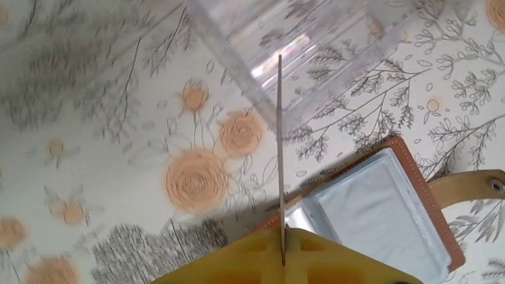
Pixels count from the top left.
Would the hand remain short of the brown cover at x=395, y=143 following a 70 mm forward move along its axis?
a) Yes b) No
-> a
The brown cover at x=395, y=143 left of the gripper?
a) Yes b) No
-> b
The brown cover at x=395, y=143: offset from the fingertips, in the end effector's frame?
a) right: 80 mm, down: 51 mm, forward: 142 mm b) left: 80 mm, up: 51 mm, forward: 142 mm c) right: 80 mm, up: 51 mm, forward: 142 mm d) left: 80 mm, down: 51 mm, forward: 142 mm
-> a
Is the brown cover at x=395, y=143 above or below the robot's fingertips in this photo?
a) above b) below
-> a
